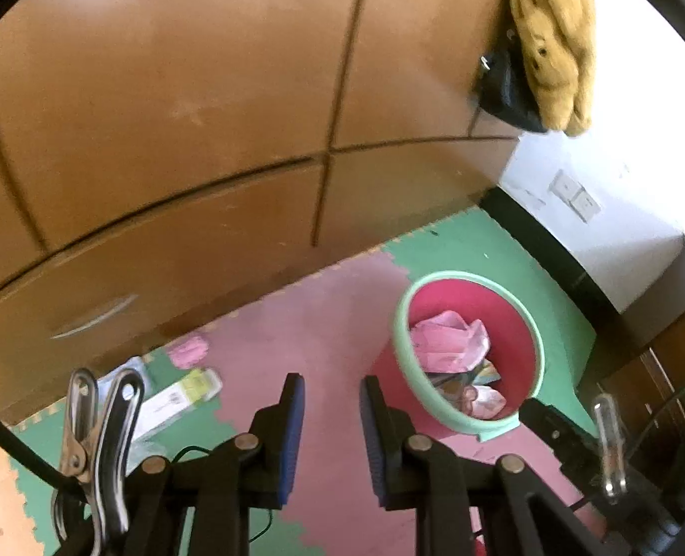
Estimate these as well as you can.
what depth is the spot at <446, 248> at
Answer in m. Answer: 0.896 meters
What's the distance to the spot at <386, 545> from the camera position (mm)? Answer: 381 millimeters
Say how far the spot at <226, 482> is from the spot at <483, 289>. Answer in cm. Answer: 48.1 centimeters
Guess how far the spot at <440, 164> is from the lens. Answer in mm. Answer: 650 millimeters
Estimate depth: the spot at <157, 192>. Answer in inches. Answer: 11.8 inches
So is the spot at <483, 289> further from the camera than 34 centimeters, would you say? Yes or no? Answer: yes
